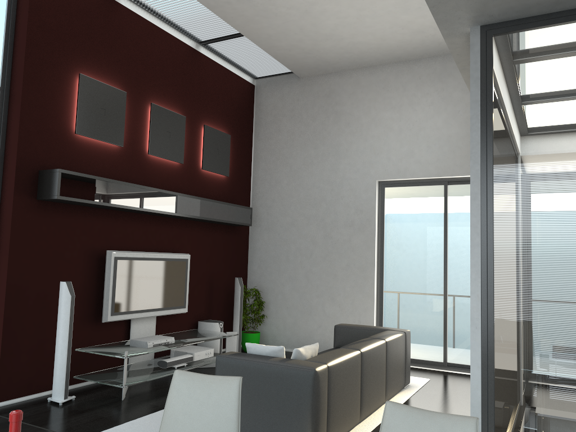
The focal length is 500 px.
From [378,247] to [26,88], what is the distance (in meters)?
5.05

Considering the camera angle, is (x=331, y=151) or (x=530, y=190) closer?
(x=530, y=190)

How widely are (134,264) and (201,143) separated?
7.49 feet

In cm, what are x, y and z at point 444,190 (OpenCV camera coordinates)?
(225, -37, 717)

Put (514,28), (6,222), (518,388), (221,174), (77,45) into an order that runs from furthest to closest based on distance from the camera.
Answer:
(221,174) → (77,45) → (6,222) → (514,28) → (518,388)

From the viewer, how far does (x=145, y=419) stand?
14.5 feet

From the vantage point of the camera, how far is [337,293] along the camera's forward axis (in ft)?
25.2

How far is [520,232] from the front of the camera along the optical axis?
2433mm

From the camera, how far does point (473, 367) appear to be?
2468 millimetres

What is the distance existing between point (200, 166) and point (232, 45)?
1.87 metres

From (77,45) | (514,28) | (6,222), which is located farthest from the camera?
(77,45)

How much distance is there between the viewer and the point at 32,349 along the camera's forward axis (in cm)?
500

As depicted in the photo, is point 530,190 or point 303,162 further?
point 303,162

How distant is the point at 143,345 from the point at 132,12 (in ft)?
13.3

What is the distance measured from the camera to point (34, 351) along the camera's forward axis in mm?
5008

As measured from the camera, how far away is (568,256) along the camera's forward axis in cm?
233

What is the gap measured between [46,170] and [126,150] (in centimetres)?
123

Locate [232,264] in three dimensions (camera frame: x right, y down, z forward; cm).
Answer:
(-91, 79, 809)

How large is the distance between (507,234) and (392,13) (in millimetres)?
4481

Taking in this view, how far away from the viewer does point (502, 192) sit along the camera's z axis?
249 cm

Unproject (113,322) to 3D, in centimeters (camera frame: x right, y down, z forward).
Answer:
(-207, 126, 591)

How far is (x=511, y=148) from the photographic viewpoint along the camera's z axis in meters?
2.49

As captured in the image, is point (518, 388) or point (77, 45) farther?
point (77, 45)
